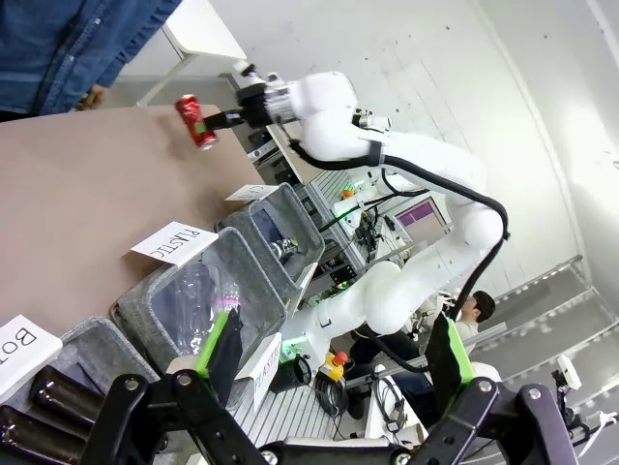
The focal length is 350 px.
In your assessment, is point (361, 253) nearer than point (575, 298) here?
Yes

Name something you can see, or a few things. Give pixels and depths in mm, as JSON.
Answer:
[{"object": "red can", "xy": [196, 122], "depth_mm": 722}]

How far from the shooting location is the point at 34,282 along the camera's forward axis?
36.7 cm

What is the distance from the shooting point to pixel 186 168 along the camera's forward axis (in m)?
0.777

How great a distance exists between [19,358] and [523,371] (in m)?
3.398

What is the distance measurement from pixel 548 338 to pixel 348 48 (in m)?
3.362

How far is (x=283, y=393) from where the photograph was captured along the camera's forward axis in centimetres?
92.3

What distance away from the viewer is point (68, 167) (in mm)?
487

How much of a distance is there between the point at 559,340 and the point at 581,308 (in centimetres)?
44.4

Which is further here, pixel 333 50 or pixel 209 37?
pixel 333 50

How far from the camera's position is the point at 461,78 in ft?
9.348

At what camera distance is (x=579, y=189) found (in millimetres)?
2547

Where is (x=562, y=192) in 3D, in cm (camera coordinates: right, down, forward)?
(258.2, -46.3, 291.4)

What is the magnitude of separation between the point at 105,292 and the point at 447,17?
3.434 meters

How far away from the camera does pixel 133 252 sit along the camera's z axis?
550 millimetres

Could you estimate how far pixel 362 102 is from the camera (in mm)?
3235

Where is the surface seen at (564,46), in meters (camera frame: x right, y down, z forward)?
(1.730, -1.294, 1.669)

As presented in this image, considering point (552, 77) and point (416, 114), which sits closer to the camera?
point (552, 77)
